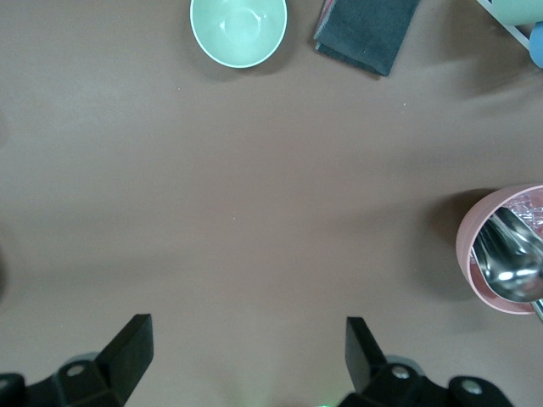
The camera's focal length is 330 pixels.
[INFO] fingers to the pink bowl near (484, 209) forward along the gripper's pointing direction: 30.2 cm.
[INFO] wrist-cam fingertip alignment to the pink bowl: 31.4 cm right; 1.8 cm up.
